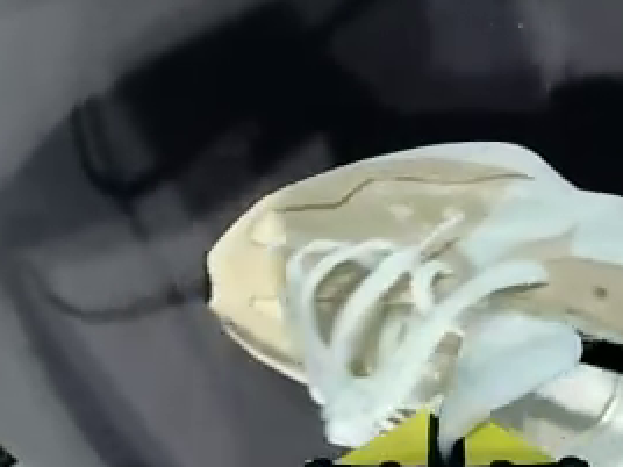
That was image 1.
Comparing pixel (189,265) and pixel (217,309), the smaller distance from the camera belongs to pixel (217,309).
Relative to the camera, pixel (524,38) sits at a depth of 18.7 centimeters.
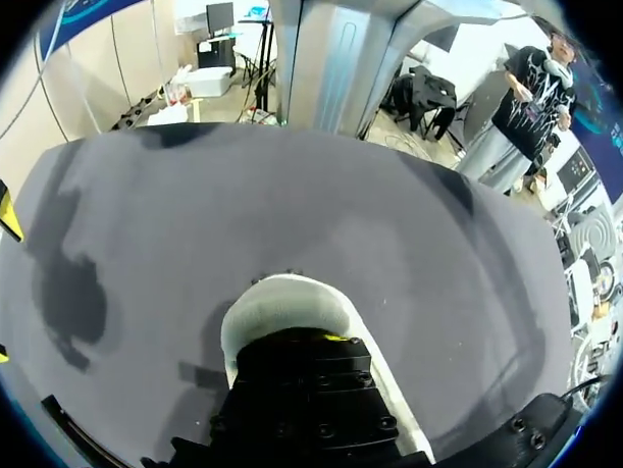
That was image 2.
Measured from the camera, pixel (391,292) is 19.2 centimeters away.
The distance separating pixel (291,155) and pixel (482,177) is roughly 142.9 centimeters.
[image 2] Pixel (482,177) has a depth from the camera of 105.0 centimeters.
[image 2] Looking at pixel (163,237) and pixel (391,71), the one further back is pixel (391,71).
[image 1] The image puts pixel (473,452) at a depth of 9.0 centimeters.
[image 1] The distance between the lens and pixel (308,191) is 18.9 centimeters.
